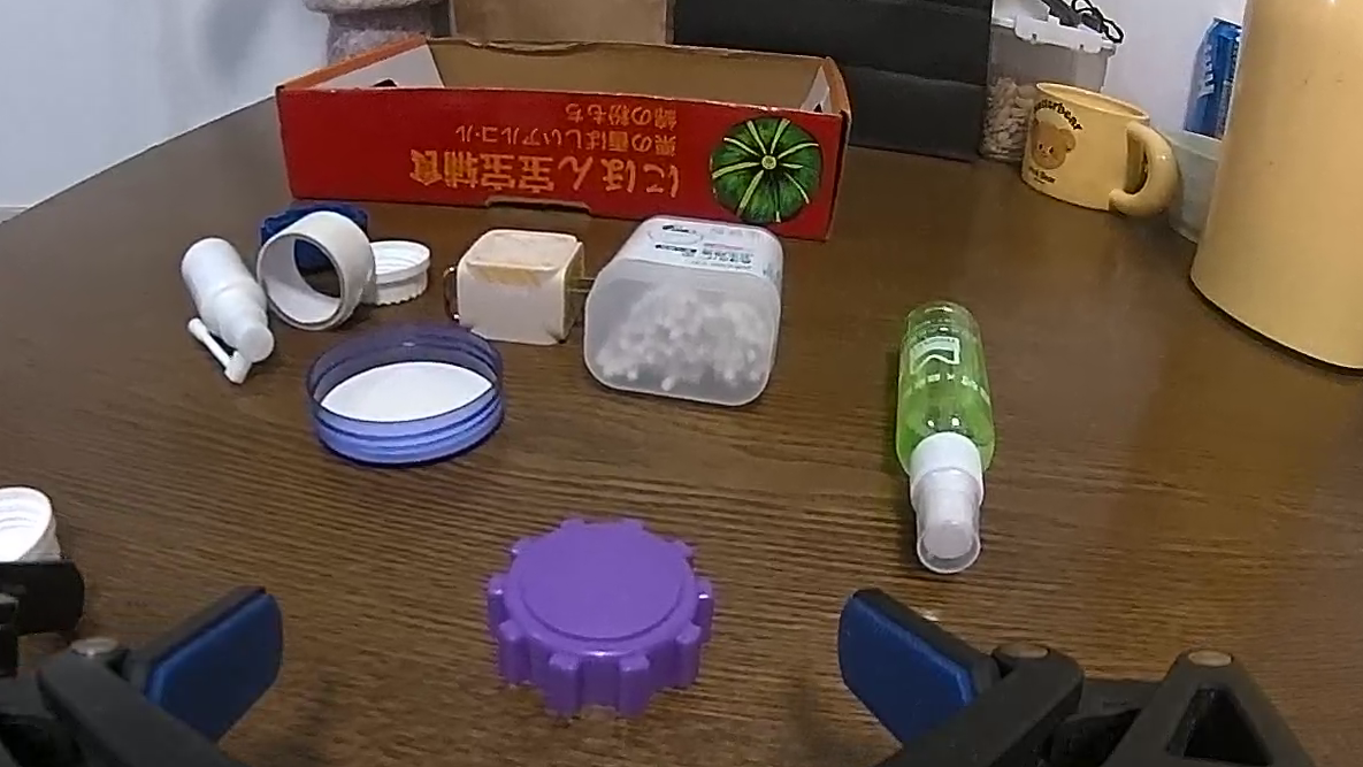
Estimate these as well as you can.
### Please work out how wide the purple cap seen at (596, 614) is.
53 millimeters.

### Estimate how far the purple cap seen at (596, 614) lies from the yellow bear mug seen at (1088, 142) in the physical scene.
543 millimeters.

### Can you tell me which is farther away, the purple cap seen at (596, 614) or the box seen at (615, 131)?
The box.

